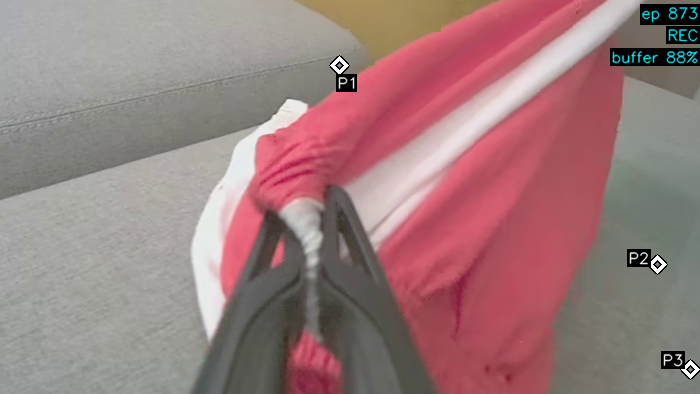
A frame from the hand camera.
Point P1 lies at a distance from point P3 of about forty-nine centimetres.
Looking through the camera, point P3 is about twenty-three centimetres away.
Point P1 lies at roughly sixty-two centimetres from the camera.
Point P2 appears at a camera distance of twenty-eight centimetres.
